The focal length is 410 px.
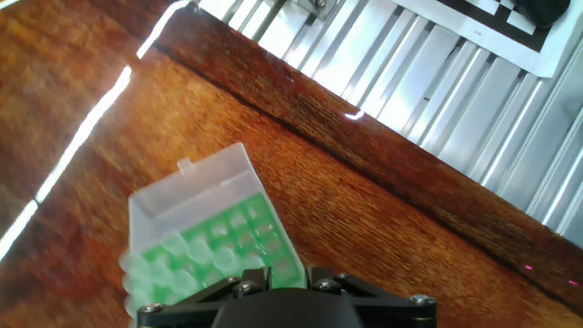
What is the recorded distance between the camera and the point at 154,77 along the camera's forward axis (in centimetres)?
45.9

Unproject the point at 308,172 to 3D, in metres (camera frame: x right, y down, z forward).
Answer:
(0.016, 0.014, 0.455)

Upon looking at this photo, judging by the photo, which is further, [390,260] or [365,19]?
[365,19]

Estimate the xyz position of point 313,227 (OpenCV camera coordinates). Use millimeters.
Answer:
(21, 73, 449)

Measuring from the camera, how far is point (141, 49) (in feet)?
1.52

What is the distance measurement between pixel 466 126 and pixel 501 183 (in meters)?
0.07

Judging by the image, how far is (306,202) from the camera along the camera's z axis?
451mm

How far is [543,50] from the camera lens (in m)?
0.48

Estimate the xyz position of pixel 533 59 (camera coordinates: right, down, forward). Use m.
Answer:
(0.278, -0.117, 0.480)

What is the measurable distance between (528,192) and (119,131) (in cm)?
45.9

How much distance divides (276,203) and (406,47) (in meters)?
0.23

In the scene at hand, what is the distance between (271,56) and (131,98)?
0.16m

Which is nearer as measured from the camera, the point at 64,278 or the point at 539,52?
the point at 64,278

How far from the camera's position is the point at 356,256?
447 millimetres

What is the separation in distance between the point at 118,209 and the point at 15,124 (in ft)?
0.48

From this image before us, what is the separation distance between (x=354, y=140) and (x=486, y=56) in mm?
185

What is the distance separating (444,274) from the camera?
0.45 metres

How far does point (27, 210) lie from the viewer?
0.44m

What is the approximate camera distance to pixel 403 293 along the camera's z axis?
1.457 ft

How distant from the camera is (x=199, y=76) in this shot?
462mm
